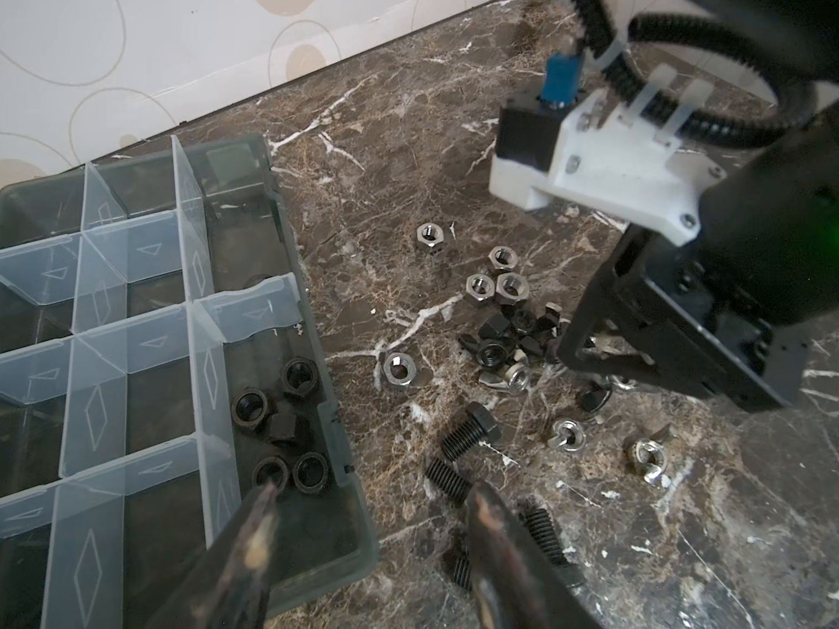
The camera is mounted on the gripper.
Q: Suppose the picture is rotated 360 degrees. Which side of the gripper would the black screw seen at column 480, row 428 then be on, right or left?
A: right
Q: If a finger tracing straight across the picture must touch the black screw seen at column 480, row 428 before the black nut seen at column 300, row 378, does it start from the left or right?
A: right
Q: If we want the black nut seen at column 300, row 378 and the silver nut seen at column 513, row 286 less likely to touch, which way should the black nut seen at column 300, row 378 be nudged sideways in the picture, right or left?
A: left
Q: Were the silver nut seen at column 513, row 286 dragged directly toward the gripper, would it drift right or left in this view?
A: left
